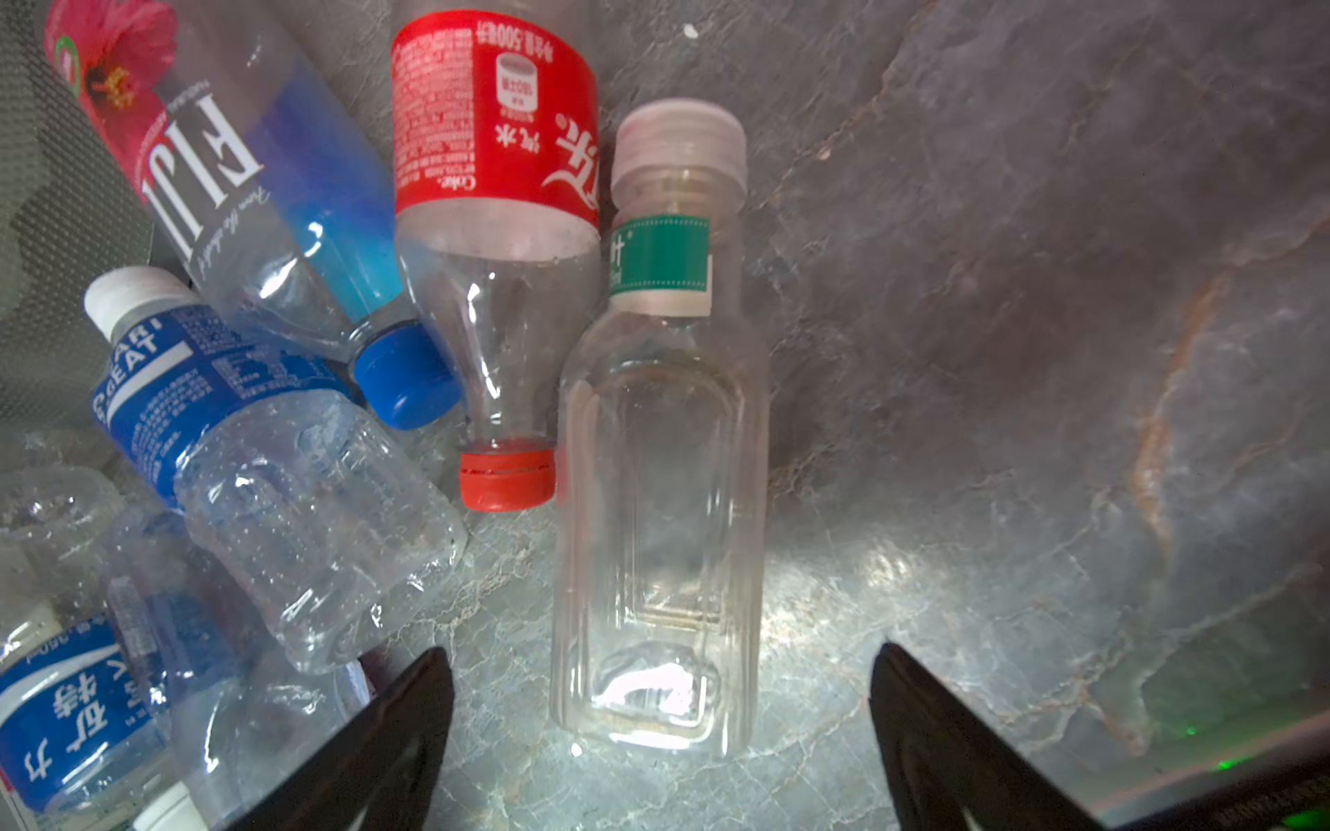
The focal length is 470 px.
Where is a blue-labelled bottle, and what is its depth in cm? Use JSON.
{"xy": [233, 420], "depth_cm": 15.0}
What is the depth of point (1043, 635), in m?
0.151
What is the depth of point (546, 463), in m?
0.149
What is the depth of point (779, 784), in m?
0.171
